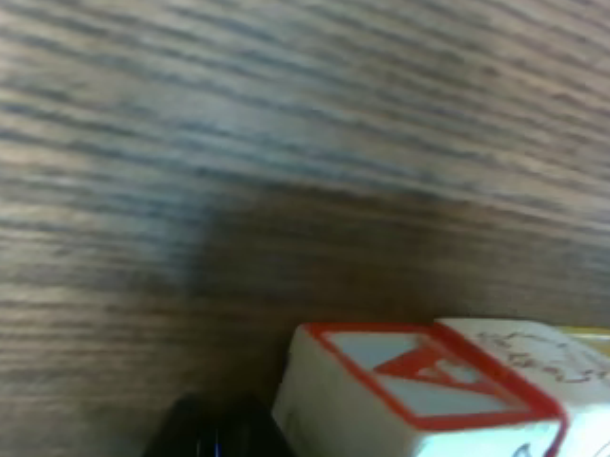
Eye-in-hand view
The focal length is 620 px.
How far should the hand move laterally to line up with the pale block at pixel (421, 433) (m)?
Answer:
Approximately 0.025 m to the right.
